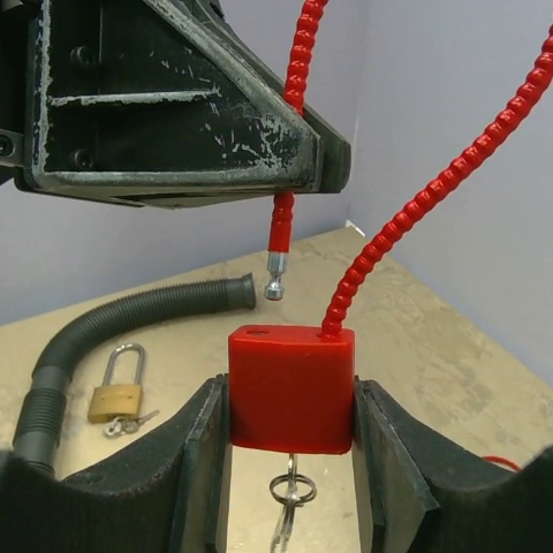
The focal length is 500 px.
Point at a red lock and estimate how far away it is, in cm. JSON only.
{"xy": [290, 365], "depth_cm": 13.0}
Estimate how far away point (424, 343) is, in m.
0.71
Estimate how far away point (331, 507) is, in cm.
51.4
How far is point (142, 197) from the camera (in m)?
0.16
